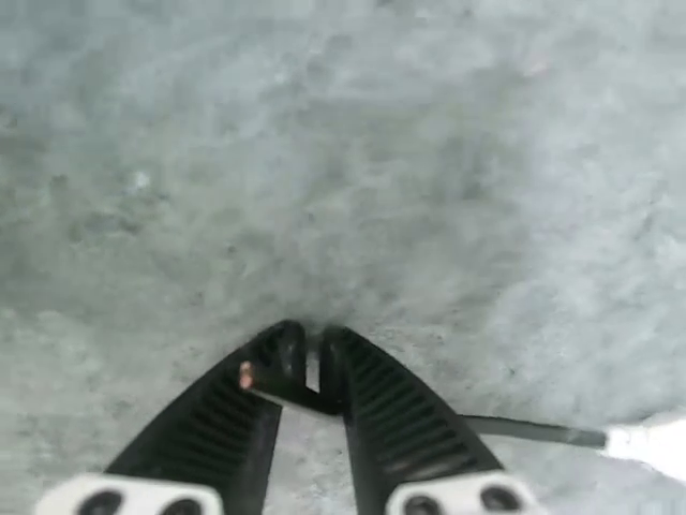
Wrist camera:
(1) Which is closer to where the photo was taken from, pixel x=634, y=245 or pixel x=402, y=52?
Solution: The nearer one is pixel x=402, y=52.
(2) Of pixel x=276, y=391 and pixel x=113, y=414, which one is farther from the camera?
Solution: Looks like pixel x=113, y=414.
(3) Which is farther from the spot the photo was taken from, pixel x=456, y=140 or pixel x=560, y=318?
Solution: Pixel x=560, y=318 is deeper.
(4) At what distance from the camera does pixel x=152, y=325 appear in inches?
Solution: 4.8 inches.
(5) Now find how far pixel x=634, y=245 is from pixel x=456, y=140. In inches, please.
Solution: Straight line: 2.9 inches.
